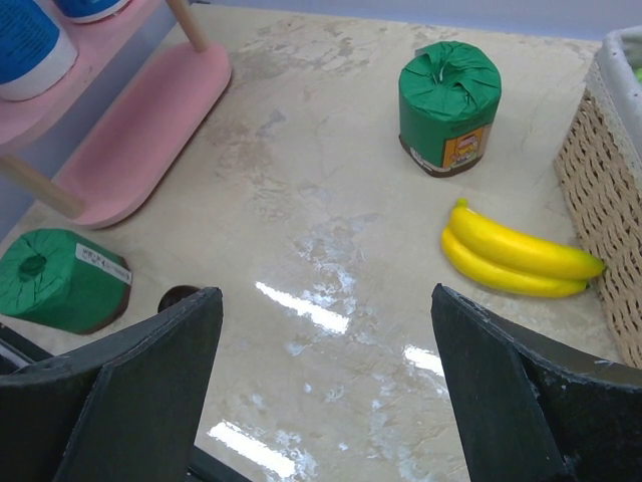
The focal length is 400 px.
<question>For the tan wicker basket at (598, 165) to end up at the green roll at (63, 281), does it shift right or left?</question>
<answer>left</answer>
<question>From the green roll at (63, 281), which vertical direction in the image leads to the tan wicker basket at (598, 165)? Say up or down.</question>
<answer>up</answer>
